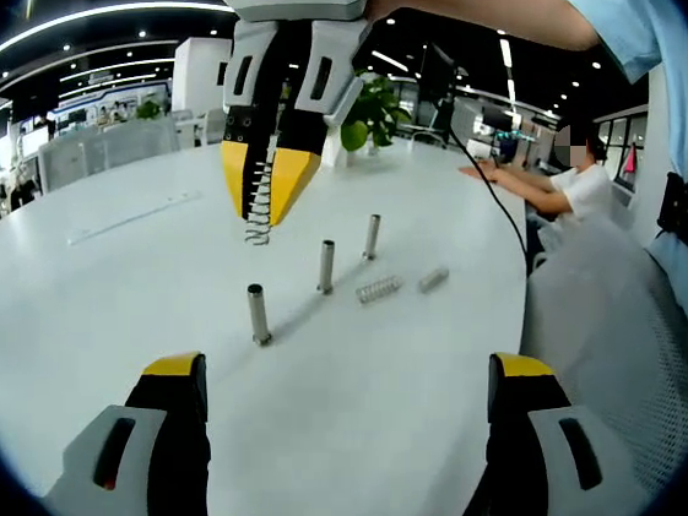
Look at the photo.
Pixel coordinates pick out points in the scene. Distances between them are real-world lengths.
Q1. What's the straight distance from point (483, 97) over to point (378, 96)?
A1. 595.2 centimeters

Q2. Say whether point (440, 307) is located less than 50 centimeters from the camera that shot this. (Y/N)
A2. Y

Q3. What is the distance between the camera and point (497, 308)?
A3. 26.8 centimeters

